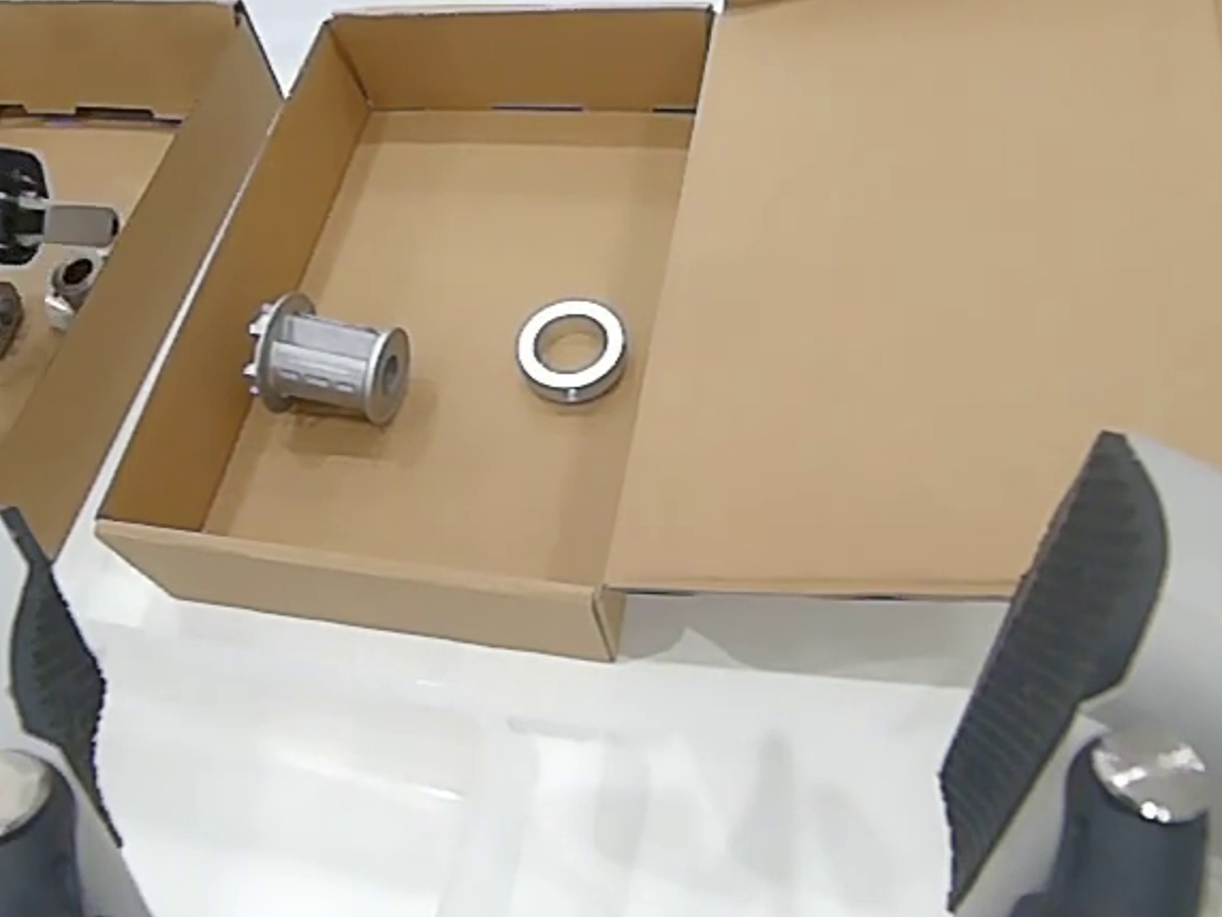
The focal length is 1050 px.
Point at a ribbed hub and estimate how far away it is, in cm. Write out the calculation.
Location: (327, 358)
Endpoints: (254, 348), (408, 372)
Size in the image = sqrt((408 - 254)^2 + (372 - 348)^2) = 156 px
Actual size ≈ 6.7 cm
Distance = focal length * actual size / size in the image = 1050 * 6.7 / 156 = 45.1 cm
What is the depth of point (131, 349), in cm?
49.8
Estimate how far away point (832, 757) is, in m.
0.374
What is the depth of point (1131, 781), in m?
0.073
